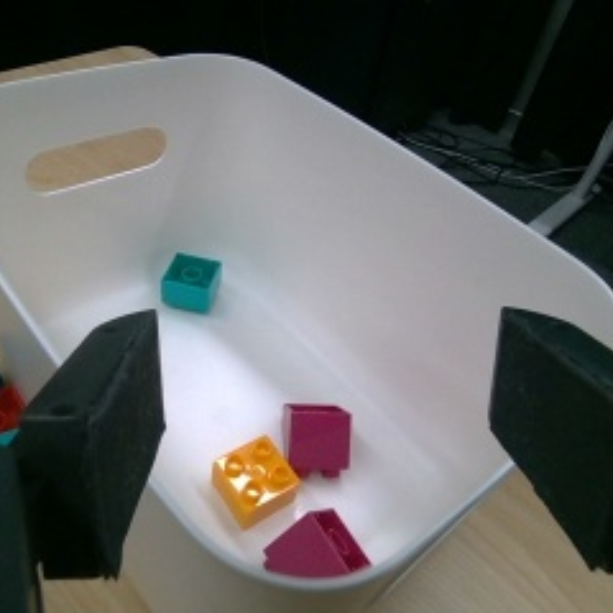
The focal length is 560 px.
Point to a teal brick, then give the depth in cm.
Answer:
x=192, y=284, 35 cm
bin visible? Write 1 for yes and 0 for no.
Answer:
1
